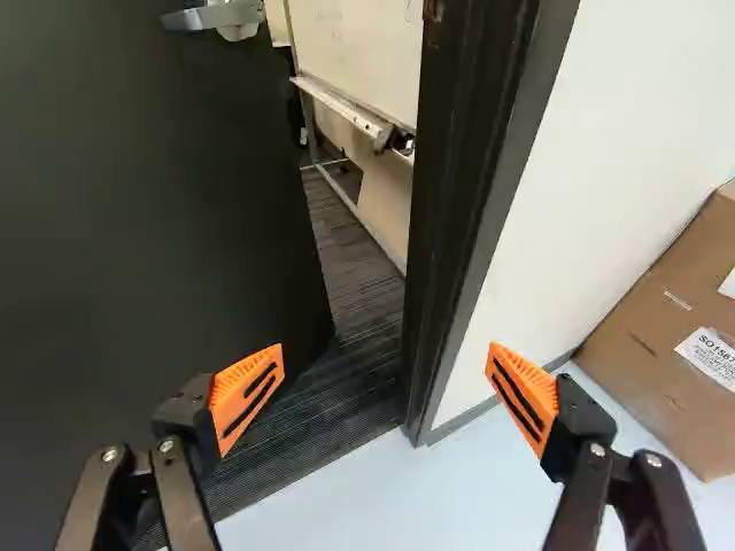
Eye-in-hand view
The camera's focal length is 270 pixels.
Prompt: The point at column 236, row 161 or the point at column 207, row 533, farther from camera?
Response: point at column 236, row 161

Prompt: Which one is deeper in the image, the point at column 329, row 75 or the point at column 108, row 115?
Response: point at column 329, row 75

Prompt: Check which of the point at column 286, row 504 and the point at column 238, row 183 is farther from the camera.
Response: point at column 286, row 504

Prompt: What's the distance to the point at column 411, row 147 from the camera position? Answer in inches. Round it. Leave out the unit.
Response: 34

